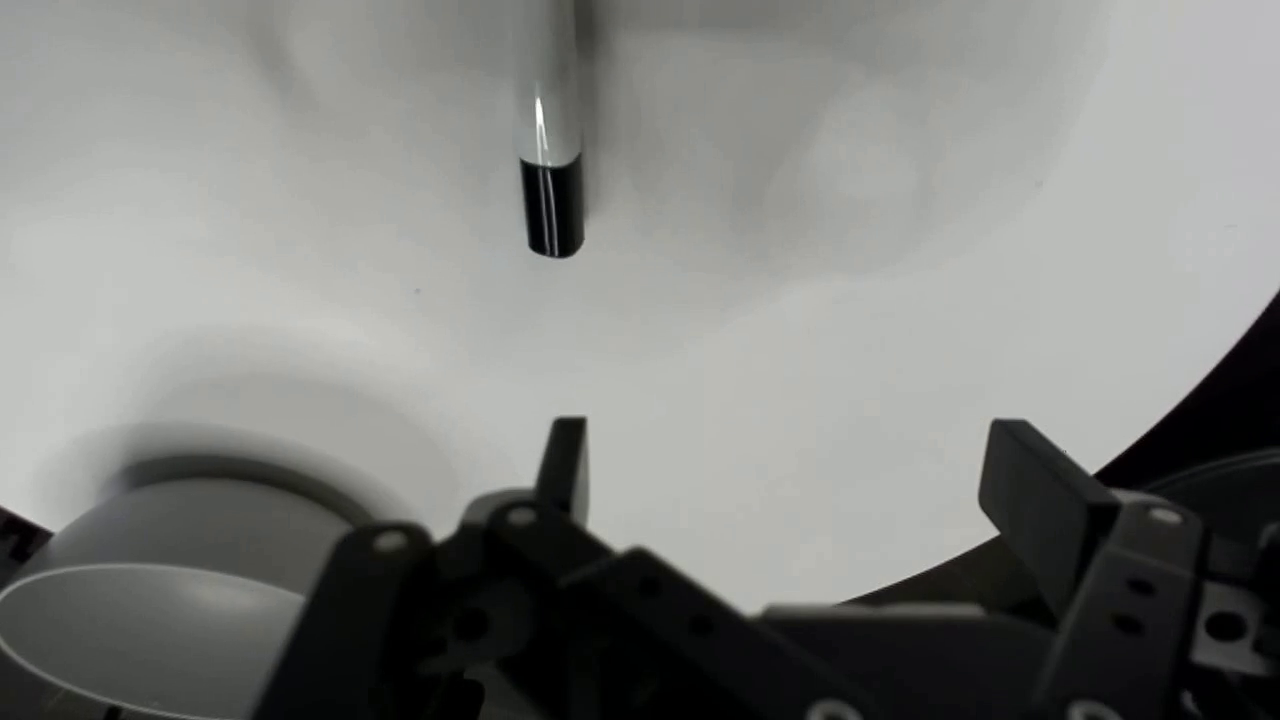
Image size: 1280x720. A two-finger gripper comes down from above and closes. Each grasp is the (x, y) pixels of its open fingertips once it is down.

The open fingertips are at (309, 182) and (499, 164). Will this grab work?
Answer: No

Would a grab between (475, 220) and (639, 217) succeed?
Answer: Yes

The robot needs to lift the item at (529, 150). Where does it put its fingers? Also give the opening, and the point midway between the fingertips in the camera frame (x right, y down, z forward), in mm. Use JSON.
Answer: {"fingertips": [[471, 186], [634, 198]], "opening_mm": 54, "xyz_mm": [-31, -57, 246]}

